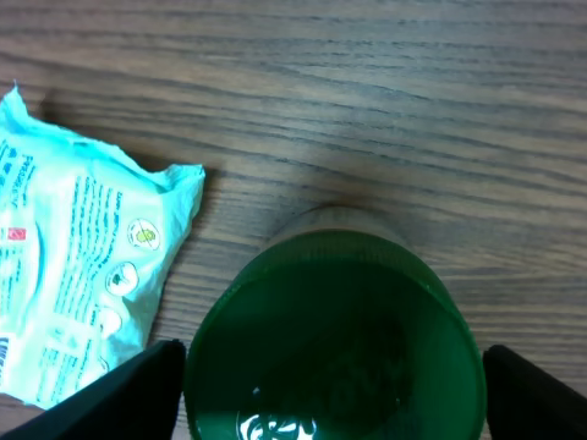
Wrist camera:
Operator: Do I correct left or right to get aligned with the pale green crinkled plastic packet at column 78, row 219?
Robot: left
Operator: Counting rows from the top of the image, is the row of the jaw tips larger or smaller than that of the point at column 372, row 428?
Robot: smaller
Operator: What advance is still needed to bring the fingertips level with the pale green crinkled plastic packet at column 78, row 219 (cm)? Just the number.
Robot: 6
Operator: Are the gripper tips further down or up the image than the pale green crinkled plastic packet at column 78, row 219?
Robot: down
